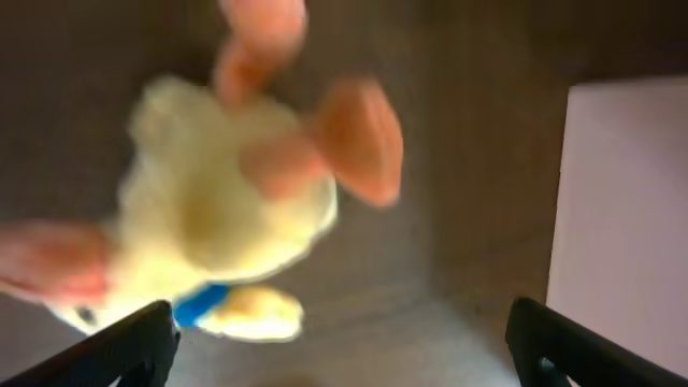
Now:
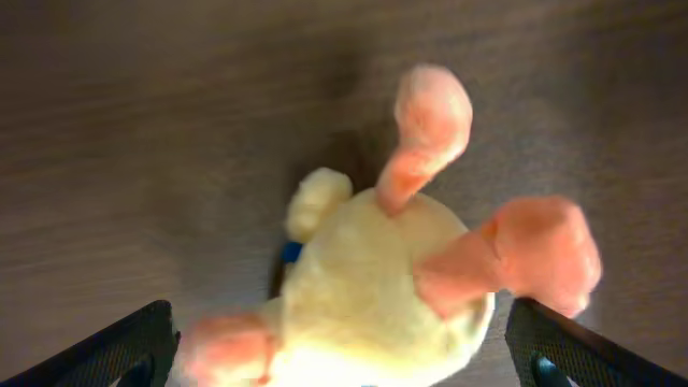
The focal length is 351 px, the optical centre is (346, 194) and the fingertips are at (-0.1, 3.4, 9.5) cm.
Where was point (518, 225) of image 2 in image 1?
[329, 111]
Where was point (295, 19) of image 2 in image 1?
out of view
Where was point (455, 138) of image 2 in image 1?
[280, 26]
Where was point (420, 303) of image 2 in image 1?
[246, 184]
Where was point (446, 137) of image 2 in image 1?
[269, 20]
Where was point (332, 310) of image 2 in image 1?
[162, 197]
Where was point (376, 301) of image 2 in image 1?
[199, 179]
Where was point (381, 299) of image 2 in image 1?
[203, 177]
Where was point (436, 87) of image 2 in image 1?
out of view
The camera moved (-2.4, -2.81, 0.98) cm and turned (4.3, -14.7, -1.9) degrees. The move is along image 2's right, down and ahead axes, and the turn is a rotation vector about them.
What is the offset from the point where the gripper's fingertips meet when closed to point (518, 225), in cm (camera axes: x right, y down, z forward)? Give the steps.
Same point in image 1: (329, 111)
Lens distortion: small
With the camera's turn undone = (329, 111) rotated by (-4.3, 14.7, 1.9) degrees = (422, 138)
Shift in x = 422 - 518 = -96 px
Pixels from centre = 422 - 346 = 76 px
Depth = (focal length * move right - pixels from centre * move ahead) / shift = (351 * (-2.4) - 76 * 0.98) / (-96) = (-842.4 - 74.48) / (-96) = -916.88 / (-96) = 9.6 cm
Right of the camera = (x - centre x) * depth / focal length = (518 - 346) * 9.6 / 351 = 4.7 cm
Down from the camera = (y - centre y) * depth / focal length = (225 - 194) * 9.6 / 351 = 0.8 cm
From the fingertips = (right, down, depth) - fingertips = (4.7, 0.8, 9.6) - (-0.1, 3.4, 9.5) = (4.8, -2.6, 0.1) cm
If I closed now, would that point be between the fingertips? no
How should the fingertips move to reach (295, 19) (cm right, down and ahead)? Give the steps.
Same point in image 1: out of view, so can't triangulate
Depth: about 14.8 cm
Right of the camera = (x - centre x) * depth / focal length = (295 - 346) * 14.8 / 351 = -2.2 cm
Down from the camera = (y - centre y) * depth / focal length = (19 - 194) * 14.8 / 351 = -7.4 cm
From the fingertips = (right, down, depth) - fingertips = (-2.2, -7.4, 14.8) - (-0.1, 3.4, 9.5) = (-2.1, -10.8, 5.3) cm
If I closed now, would that point be between the fingertips? no
